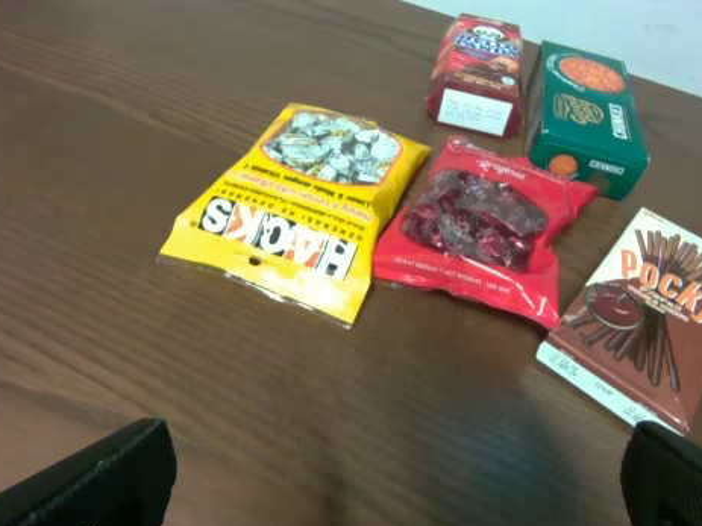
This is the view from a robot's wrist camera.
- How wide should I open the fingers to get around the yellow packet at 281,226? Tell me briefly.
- 9.8 cm wide.
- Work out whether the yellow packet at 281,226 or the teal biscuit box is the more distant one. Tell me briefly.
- the teal biscuit box
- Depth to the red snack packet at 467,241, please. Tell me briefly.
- Around 27.6 cm.
